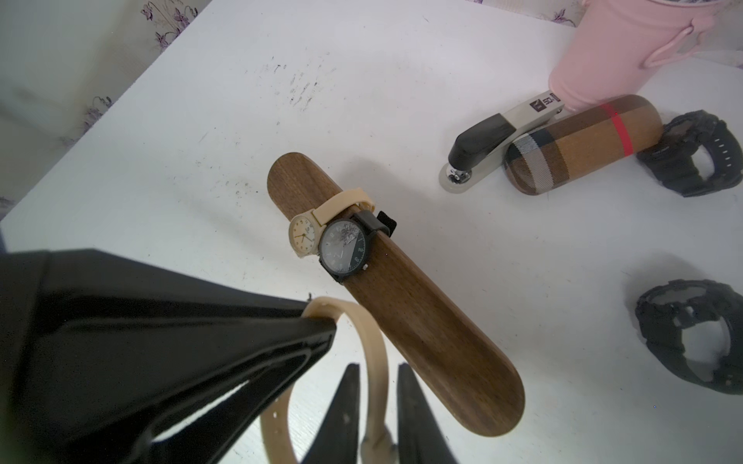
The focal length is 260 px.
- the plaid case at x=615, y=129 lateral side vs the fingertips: Right.
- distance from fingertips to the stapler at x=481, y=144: 0.222 m.
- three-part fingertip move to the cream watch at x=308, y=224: Left 0.053 m, up 0.000 m, forward 0.122 m.
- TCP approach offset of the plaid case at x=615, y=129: 0.214 m.
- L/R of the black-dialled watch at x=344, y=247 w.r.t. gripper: Left.
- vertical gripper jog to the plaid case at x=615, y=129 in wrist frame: Up 0.056 m.
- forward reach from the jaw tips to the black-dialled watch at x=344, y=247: 0.107 m.
